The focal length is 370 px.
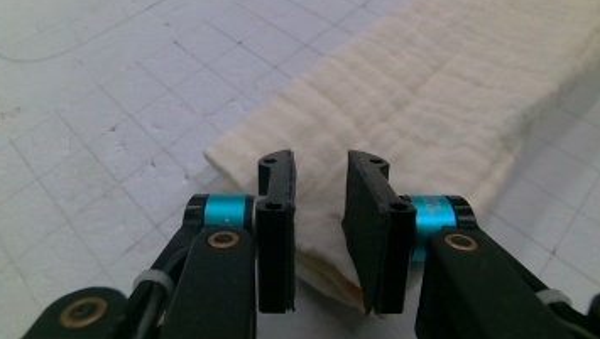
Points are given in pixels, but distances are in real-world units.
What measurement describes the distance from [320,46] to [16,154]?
5.18 inches

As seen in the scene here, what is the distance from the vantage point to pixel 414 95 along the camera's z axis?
143mm

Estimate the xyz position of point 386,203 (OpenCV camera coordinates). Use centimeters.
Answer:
(1.8, 0.7, 7.7)

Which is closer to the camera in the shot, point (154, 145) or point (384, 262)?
point (384, 262)

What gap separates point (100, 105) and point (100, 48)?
3.7 centimetres

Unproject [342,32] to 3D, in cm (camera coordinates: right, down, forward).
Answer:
(2.0, -6.4, 17.1)

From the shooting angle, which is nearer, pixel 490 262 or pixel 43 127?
pixel 490 262

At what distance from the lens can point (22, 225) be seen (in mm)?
119

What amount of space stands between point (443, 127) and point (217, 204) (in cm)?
8.6

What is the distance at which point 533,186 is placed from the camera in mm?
128

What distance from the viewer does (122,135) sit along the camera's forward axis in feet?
0.456

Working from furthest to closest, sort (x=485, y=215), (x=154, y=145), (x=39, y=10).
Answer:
(x=39, y=10) > (x=154, y=145) > (x=485, y=215)

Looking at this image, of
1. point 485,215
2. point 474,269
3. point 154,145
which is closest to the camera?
point 474,269

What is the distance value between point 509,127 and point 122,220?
0.133 meters

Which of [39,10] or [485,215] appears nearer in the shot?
[485,215]

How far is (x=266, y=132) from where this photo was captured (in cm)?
12.5

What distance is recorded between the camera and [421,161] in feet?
0.389

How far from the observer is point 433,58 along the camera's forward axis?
0.160 m

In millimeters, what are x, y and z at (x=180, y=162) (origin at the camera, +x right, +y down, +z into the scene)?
(-44, -2, 133)

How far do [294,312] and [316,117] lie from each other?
6.7cm

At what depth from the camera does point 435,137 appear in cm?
12.6

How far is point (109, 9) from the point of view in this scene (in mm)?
182

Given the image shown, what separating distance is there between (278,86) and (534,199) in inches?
4.02
